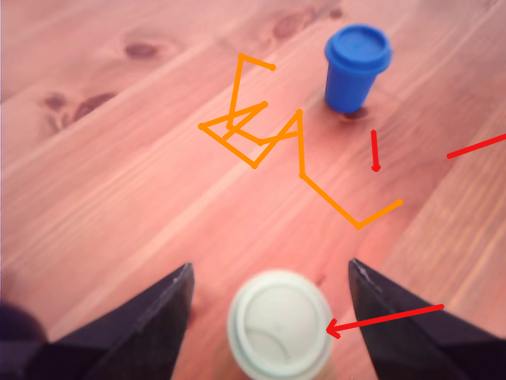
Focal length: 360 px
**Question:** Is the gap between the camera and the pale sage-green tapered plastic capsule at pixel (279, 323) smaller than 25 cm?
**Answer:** Yes

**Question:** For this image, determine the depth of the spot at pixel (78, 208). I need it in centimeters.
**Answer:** 18.9

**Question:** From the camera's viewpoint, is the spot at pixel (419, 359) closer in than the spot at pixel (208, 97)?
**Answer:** Yes

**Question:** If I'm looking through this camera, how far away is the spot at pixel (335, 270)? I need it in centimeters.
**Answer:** 17.3

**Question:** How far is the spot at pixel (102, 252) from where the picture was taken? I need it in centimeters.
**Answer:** 17.6

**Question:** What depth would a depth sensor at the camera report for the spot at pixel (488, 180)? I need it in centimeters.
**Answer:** 20.1

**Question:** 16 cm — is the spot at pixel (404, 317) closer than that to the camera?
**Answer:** Yes

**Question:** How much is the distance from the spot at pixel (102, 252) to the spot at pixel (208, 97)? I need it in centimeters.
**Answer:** 11.6

